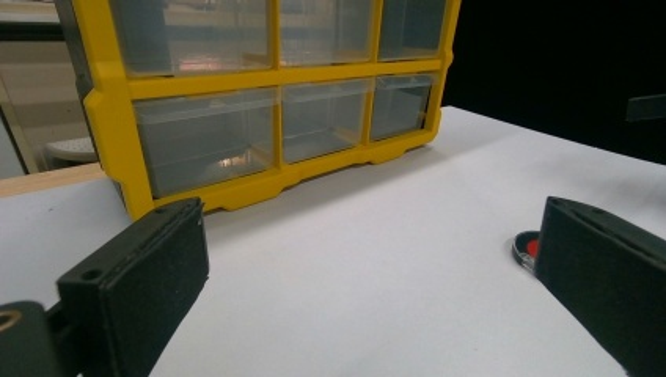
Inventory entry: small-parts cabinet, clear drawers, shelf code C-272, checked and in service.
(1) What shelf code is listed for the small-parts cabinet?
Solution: C-272
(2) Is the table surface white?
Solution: Yes, it's white.
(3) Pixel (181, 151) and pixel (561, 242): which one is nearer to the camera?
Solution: Pixel (561, 242)
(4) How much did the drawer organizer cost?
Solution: The photo doesn't show its price, so I can't tell.
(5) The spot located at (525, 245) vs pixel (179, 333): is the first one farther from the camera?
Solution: Yes
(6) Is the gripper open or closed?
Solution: The gripper is open, with a wide gap between its two jaws.
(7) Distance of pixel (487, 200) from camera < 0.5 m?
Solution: Yes
